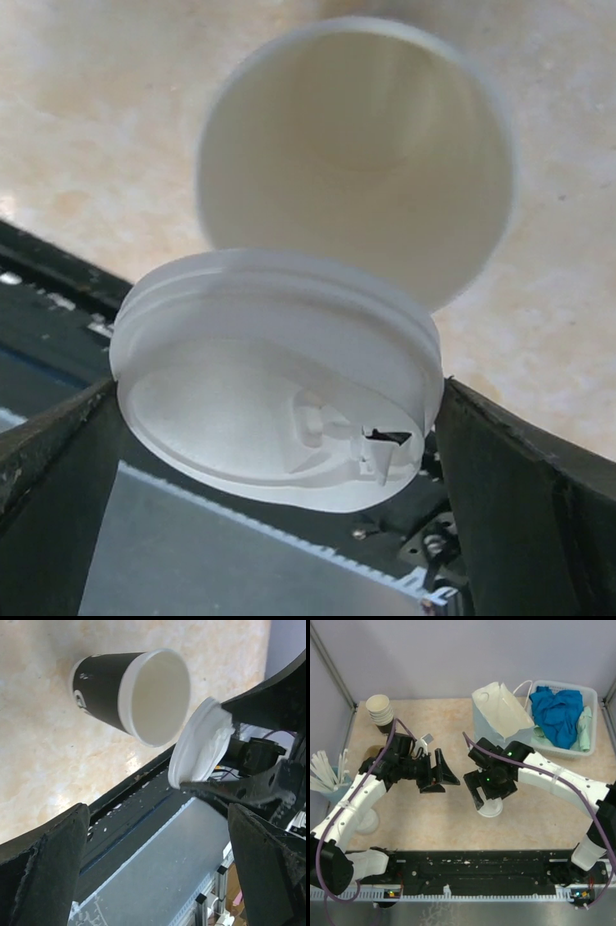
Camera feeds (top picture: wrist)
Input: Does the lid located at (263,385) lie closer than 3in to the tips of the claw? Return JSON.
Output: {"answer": true}
